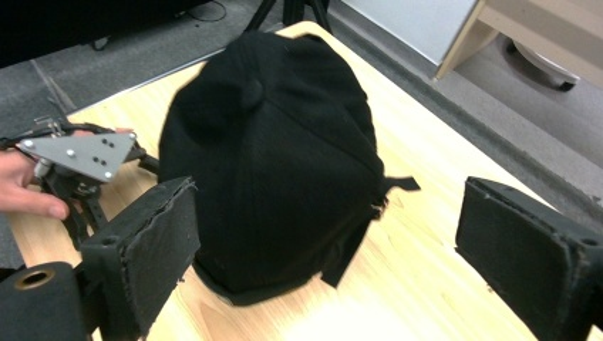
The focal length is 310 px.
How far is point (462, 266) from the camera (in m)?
0.397
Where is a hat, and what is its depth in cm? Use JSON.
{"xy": [269, 132], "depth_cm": 16.2}
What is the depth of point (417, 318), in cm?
35.7
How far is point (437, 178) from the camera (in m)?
0.467
